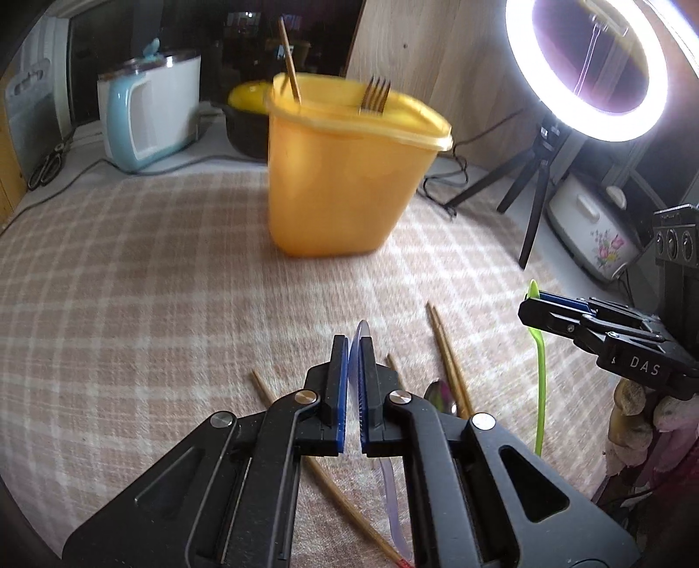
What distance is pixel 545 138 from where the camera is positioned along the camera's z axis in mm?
252

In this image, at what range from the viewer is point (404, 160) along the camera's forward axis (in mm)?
182

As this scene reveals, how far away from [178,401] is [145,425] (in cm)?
3.4

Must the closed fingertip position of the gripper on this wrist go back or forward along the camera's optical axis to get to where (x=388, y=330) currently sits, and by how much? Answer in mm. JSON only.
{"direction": "forward", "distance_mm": 97}

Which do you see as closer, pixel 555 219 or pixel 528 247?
pixel 528 247

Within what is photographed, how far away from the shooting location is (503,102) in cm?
44.7

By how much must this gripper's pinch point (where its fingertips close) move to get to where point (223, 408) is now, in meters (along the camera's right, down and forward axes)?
(-0.085, 0.054, 0.023)

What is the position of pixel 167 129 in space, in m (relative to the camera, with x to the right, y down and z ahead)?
(-0.254, -0.207, 0.268)

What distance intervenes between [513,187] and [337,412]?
0.450m

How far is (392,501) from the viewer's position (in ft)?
0.452

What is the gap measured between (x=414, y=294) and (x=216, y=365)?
7.47 inches

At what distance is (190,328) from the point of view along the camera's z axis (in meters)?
0.180

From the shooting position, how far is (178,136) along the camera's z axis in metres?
0.294

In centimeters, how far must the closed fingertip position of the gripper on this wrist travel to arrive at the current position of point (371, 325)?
9.8

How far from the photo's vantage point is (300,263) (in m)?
0.247

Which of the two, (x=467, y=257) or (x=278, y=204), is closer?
(x=278, y=204)

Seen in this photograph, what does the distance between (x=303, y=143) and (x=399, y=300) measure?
0.163m

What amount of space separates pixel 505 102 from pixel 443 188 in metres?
0.322

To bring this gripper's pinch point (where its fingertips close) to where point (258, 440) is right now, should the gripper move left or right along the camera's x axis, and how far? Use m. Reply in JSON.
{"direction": "left", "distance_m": 0.024}

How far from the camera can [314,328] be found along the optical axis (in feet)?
0.693

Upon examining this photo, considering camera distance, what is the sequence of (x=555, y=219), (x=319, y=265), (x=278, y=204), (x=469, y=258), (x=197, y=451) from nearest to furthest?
1. (x=197, y=451)
2. (x=278, y=204)
3. (x=319, y=265)
4. (x=469, y=258)
5. (x=555, y=219)

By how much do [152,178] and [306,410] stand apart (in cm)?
36.0

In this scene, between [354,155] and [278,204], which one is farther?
[278,204]

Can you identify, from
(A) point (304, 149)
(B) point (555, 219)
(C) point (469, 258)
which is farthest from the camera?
(B) point (555, 219)

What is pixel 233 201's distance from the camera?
276 millimetres

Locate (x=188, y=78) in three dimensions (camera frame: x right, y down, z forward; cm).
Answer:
(-22.4, -27.5, 24.4)

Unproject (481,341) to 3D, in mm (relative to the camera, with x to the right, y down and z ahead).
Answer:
(134, 65, 245)
